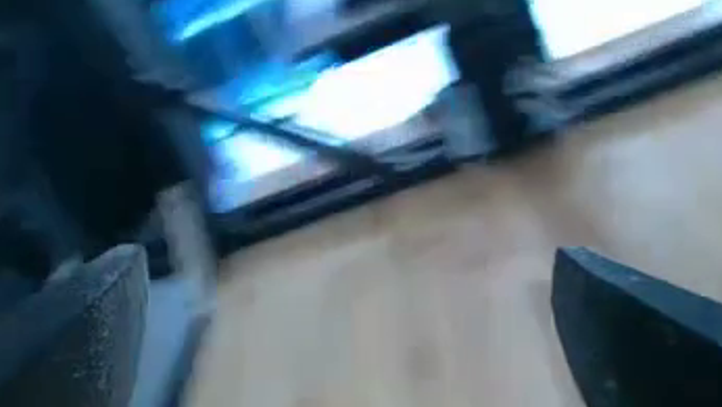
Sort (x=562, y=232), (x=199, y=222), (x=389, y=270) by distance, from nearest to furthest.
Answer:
(x=562, y=232) → (x=389, y=270) → (x=199, y=222)

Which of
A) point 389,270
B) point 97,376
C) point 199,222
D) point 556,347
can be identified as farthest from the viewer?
point 199,222

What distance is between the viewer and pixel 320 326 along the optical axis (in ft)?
2.03

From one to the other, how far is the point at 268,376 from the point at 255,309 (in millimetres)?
98

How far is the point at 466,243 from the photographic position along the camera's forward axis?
636 mm

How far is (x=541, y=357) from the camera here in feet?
1.64

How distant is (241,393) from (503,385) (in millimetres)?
224

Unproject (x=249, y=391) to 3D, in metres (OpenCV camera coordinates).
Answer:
(-0.097, 0.159, 0.582)

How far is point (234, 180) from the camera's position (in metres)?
0.82

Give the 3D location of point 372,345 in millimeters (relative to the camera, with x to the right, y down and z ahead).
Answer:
(7, 116, 572)

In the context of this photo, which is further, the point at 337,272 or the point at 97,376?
the point at 337,272

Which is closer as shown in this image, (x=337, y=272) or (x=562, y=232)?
(x=562, y=232)

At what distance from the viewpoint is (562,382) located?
0.48 meters

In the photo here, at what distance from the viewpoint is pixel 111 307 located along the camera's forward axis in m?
0.09

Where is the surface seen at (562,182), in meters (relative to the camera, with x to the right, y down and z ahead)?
(0.186, -0.021, 0.656)

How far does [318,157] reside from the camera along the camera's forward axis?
814 millimetres

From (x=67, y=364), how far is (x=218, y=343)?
1.965 feet

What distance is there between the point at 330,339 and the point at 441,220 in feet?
0.56

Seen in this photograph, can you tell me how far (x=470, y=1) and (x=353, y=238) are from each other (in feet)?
0.87

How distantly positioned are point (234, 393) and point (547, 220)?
31.1cm

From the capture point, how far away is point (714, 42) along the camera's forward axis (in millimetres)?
718

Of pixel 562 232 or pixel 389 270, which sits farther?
pixel 389 270

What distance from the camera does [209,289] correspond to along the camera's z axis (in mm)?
737
